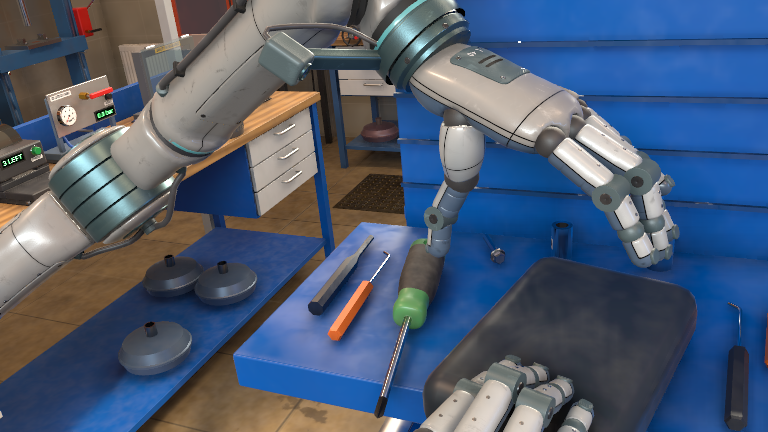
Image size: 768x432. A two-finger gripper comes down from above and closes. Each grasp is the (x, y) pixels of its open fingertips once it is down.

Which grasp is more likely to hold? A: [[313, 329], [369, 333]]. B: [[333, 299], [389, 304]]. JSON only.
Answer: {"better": "A", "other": "blocked"}

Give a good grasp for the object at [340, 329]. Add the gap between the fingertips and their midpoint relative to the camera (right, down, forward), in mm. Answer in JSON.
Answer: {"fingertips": [[335, 311], [372, 316]], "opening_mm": 32, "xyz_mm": [-24, 78, 544]}

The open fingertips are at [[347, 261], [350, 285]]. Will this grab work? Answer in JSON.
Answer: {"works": false, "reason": "slips"}

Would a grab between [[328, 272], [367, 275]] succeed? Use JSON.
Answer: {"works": true}

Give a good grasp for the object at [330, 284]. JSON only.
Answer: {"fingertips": [[331, 272], [364, 276]]}

